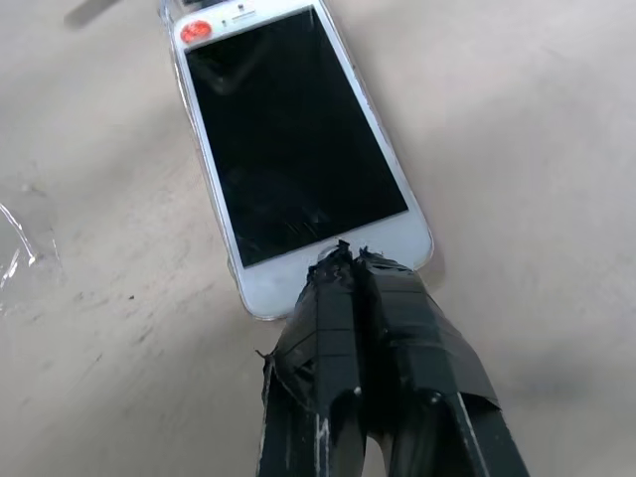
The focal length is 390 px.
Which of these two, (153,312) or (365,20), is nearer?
(153,312)

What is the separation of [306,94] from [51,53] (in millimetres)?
120

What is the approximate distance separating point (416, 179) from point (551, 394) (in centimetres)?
7.3

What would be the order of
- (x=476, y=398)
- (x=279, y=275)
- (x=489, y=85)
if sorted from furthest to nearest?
(x=489, y=85)
(x=279, y=275)
(x=476, y=398)

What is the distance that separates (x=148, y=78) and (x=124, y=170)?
0.139 feet

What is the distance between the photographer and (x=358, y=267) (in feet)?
0.303

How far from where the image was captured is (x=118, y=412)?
0.115m

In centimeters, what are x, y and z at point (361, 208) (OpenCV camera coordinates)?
(1.4, -0.9, 11.7)

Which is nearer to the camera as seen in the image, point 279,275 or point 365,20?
point 279,275

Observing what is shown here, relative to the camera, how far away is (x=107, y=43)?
167 millimetres

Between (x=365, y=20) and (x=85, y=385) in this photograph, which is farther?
(x=365, y=20)

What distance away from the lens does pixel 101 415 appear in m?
0.116

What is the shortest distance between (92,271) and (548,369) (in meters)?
0.144

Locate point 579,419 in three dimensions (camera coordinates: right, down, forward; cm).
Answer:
(6.9, 4.7, 10.1)

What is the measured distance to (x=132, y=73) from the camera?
16.0cm

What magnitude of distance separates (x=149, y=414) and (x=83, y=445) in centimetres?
2.1

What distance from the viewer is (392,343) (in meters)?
0.062

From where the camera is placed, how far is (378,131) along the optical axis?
12.7cm

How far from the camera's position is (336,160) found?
12.5cm

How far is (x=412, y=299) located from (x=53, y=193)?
0.140m

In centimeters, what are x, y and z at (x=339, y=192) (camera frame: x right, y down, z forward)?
(0.8, -1.4, 12.1)

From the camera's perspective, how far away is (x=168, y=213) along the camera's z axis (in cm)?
13.7

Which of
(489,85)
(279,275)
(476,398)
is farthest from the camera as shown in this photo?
(489,85)
